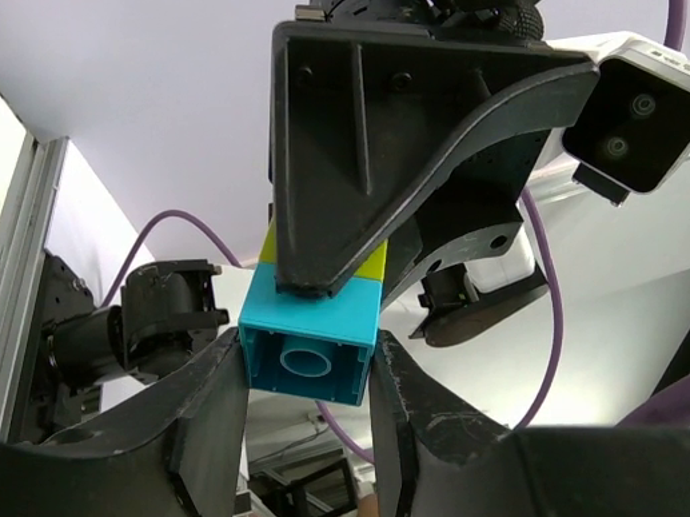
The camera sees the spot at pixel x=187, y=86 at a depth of 24 inches.
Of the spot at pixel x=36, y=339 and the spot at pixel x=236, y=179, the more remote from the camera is the spot at pixel x=236, y=179.
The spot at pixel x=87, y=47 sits 22 inches from the camera.
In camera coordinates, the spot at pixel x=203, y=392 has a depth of 3 inches.
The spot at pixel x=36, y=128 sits 23 inches from the camera.
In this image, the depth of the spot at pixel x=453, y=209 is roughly 8 inches.
